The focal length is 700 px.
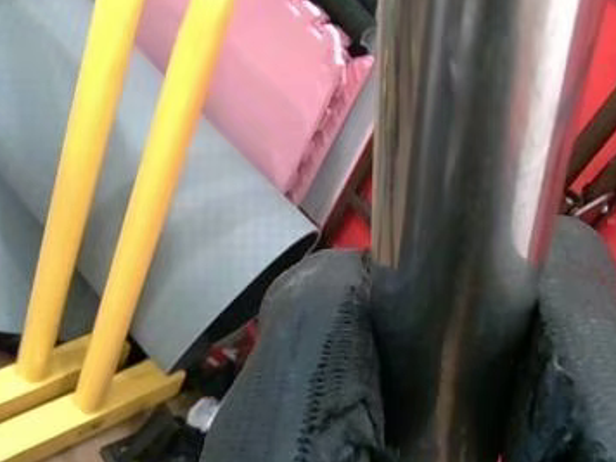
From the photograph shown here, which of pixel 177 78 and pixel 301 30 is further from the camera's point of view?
pixel 301 30

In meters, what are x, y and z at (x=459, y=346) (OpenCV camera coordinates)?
(0.016, 0.012, 0.072)

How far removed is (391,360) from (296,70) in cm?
85.7

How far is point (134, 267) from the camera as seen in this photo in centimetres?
73.5

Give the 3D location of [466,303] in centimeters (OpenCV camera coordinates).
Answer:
(1.6, 0.7, 6.8)

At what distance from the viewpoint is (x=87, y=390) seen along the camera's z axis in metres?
0.871

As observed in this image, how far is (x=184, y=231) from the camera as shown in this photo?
783mm

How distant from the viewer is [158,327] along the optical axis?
796 millimetres

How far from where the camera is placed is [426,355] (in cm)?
7.3

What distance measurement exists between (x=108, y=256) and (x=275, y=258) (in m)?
0.183

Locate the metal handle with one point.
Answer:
(474, 75)

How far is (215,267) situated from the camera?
80.0 cm

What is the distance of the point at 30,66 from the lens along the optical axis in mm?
884

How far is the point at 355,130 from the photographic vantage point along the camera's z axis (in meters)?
0.857

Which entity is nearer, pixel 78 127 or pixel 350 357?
pixel 350 357

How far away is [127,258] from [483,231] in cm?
69.5

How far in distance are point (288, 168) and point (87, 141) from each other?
0.328 m
